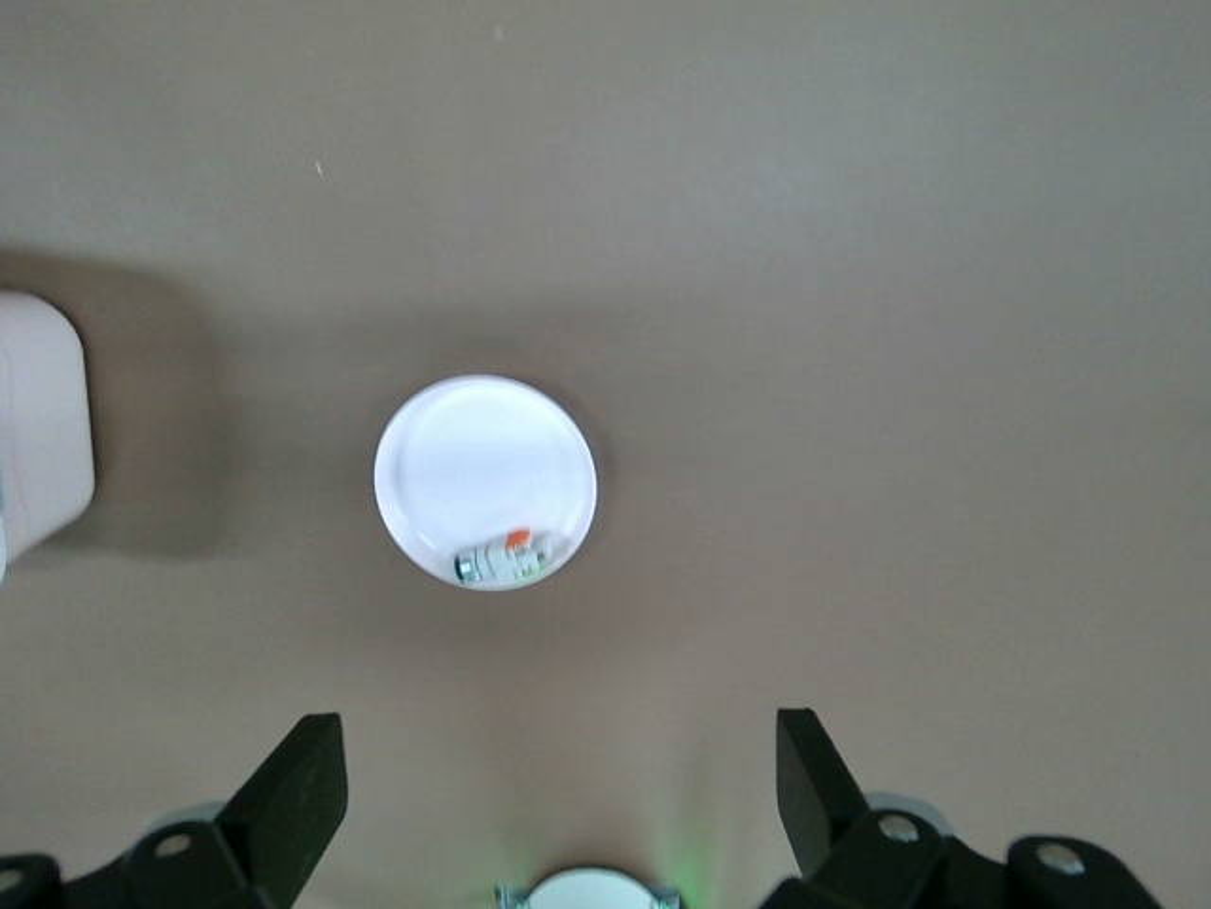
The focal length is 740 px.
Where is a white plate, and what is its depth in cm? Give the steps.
Location: (481, 459)
Endpoints: (375, 482), (595, 482)
Size in the image = 595 - 375 = 220 px
Actual size ≈ 18.3 cm
Distance = focal length * actual size / size in the image = 740 * 18.3 / 220 = 61.6 cm
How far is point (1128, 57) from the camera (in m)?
0.517
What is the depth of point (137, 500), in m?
0.639
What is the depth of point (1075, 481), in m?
0.608
